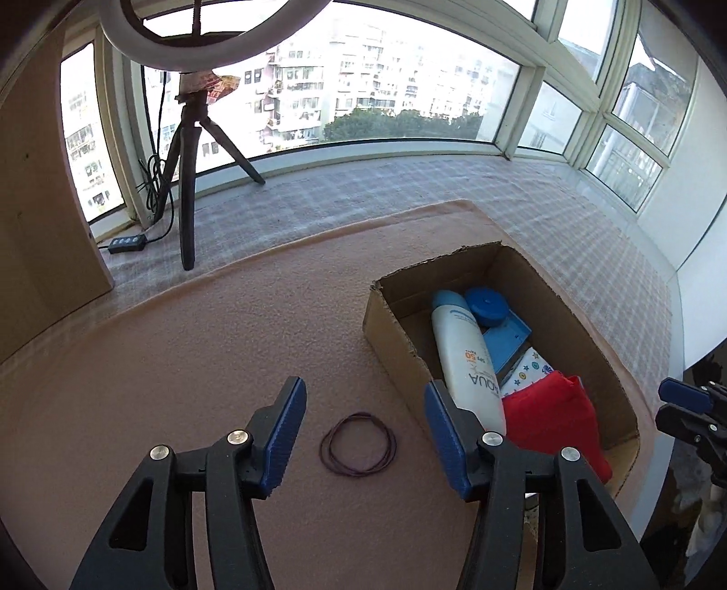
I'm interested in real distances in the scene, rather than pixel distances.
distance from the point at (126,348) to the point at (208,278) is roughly 5.0 inches
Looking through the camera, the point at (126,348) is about 8.4 inches away.
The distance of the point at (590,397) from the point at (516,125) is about 32.3 inches.
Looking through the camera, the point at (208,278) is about 11.1 inches away.
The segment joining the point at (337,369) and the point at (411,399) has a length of 2.8 inches.
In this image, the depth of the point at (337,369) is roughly 9.6 inches.
